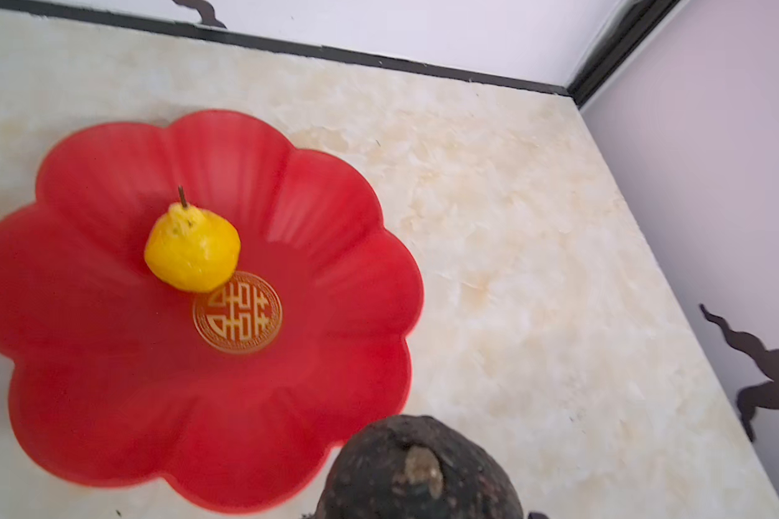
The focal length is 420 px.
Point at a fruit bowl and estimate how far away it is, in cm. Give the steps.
Pixel: (209, 392)
Edges: (156, 476), (229, 112)
Span in the image = sqrt((229 - 156)**2 + (476 - 112)**2) = 371 px
Actual span ~ 23.0 cm
Distance = focal length * actual span / span in the image = 420 * 23.0 / 371 = 26.0 cm
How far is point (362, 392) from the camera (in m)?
0.289
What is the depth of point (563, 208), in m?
0.534
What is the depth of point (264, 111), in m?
0.381
